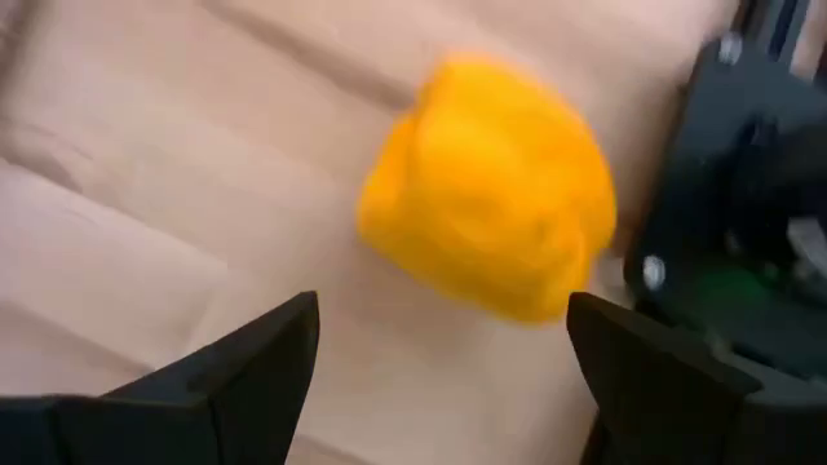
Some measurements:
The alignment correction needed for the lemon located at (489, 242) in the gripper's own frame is 9 millimeters to the right and 16 millimeters up.
